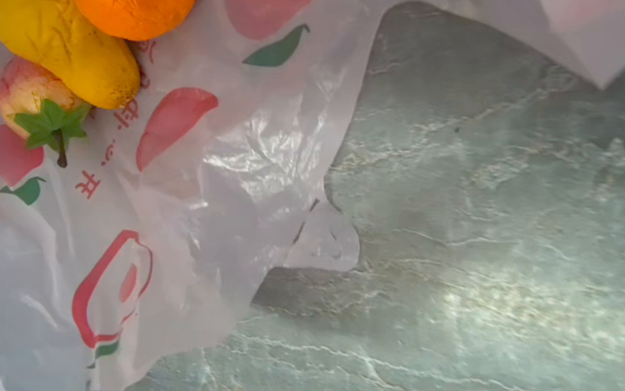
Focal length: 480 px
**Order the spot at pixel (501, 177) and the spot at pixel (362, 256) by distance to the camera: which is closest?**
The spot at pixel (501, 177).

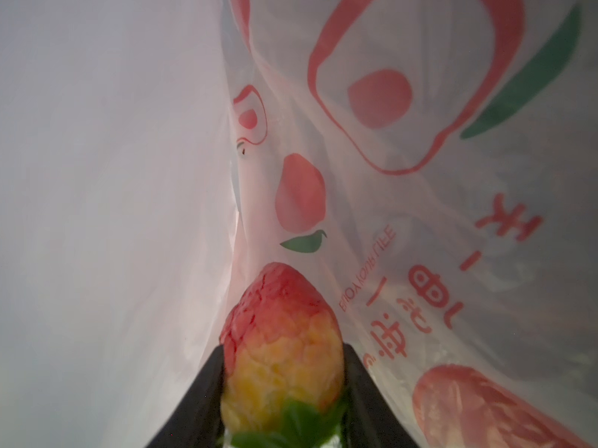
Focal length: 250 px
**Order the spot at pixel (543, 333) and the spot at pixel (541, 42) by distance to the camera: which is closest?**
The spot at pixel (541, 42).

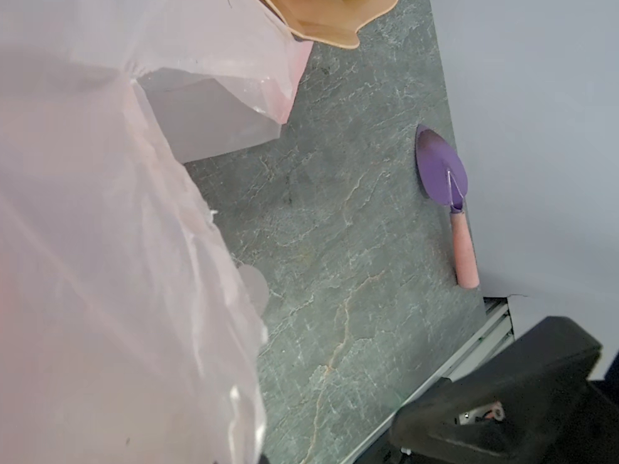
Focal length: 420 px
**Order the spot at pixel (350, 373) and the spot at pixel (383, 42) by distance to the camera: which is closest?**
The spot at pixel (350, 373).

